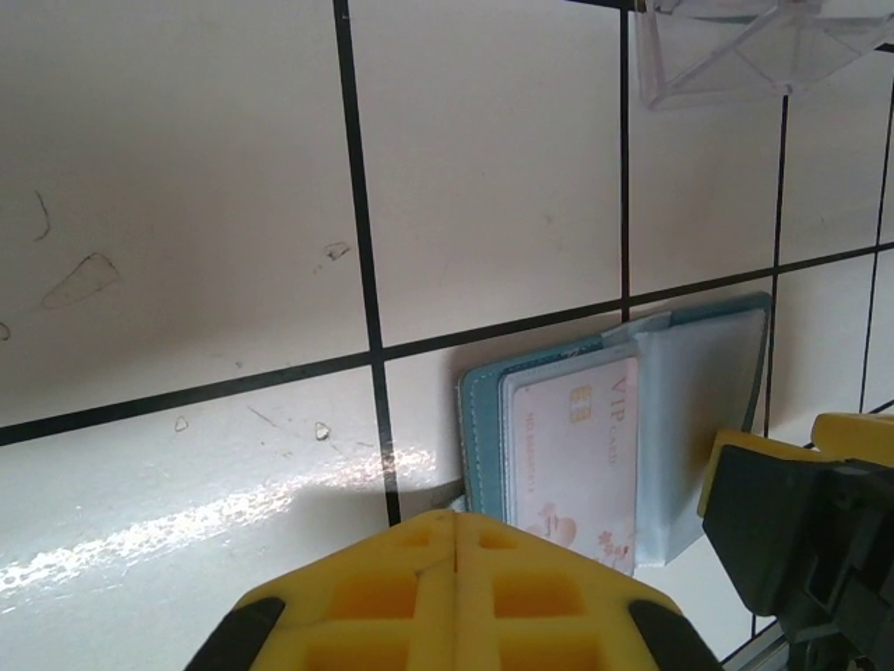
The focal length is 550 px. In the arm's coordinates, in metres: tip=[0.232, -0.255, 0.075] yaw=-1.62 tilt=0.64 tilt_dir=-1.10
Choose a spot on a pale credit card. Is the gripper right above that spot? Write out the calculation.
Pale credit card: at (573, 455)
Spot straight below the gripper: (317, 432)
Offset right in the picture ≈ 0.086 m
Offset up in the picture ≈ -0.021 m
Picture right, in the arm's axes = (cos(yaw), sin(yaw)) = (cos(-1.62), sin(-1.62)) = (-0.049, -0.999)
Picture up, in the arm's axes = (-sin(yaw), cos(yaw)) = (0.999, -0.049)
Move = offset right × picture right + offset up × picture up = 0.086 × (-0.049, -0.999) + (-0.021) × (0.999, -0.049) = (-0.025, -0.085) m
New position = tip + move = (0.232, -0.255) + (-0.025, -0.085) = (0.207, -0.340) m
Distance to move = √((-0.025)² + (-0.085)²) = 0.089 m
Lined up (within 0.02 m)? 0.089 ≥ 0.02, so no
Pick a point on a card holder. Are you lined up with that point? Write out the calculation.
Card holder: at (700, 355)
Spot straight below the gripper: (317, 432)
Offset right in the picture ≈ 0.158 m
Offset up in the picture ≈ 0.006 m
Picture right, in the arm's axes = (cos(yaw), sin(yaw)) = (cos(-1.62), sin(-1.62)) = (-0.049, -0.999)
Picture up, in the arm's axes = (-sin(yaw), cos(yaw)) = (0.999, -0.049)
Move = offset right × picture right + offset up × picture up = 0.158 × (-0.049, -0.999) + 0.006 × (0.999, -0.049) = (-0.002, -0.158) m
New position = tip + move = (0.232, -0.255) + (-0.002, -0.158) = (0.230, -0.413) m
Distance to move = √((-0.002)² + (-0.158)²) = 0.158 m
Lined up (within 0.02 m)? 0.158 ≥ 0.02, so no
